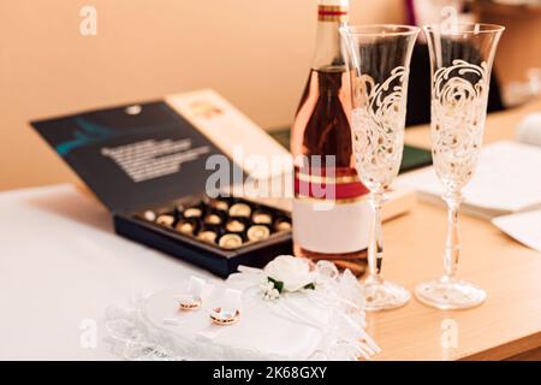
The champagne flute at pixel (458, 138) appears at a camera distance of 102 centimetres.
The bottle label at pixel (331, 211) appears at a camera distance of 106 centimetres.
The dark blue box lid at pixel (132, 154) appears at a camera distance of 136 centimetres.
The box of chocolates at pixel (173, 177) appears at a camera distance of 134 centimetres.
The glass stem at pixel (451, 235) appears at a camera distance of 106 centimetres.
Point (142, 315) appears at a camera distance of 98 centimetres.
